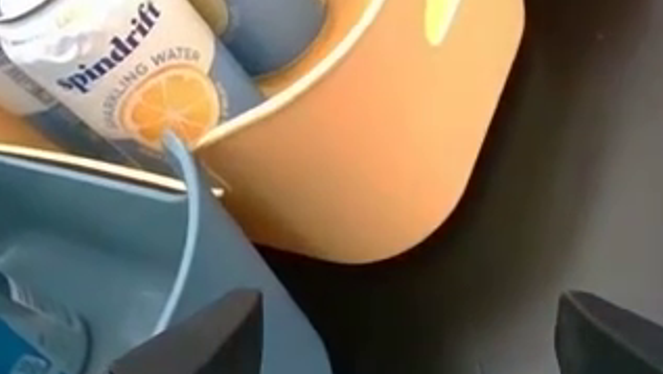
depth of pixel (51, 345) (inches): 11.4
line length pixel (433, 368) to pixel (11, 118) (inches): 9.3
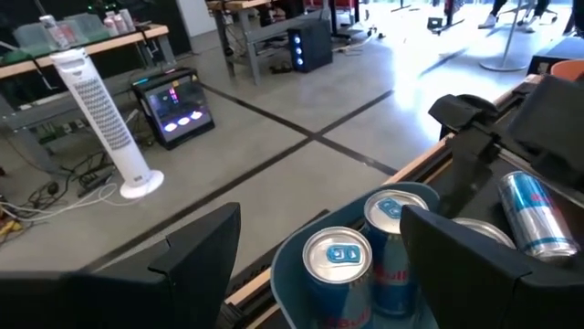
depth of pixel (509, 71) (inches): 110.6
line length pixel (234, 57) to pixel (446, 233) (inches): 168.8
